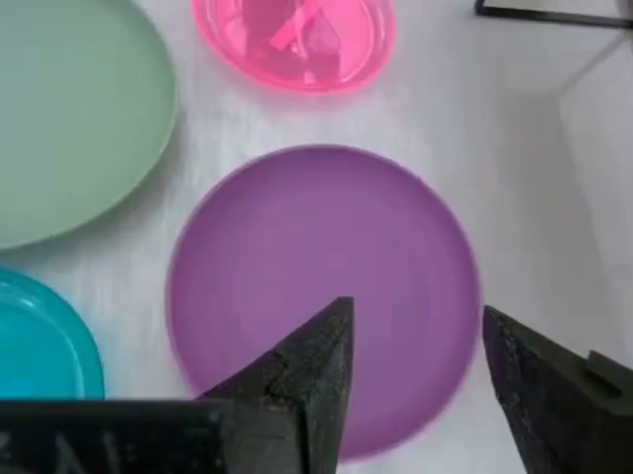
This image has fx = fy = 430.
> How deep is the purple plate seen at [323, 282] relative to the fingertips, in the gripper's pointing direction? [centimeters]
Still 15.6 cm.
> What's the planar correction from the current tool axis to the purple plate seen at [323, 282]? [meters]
Go 0.043 m left and 0.069 m down.
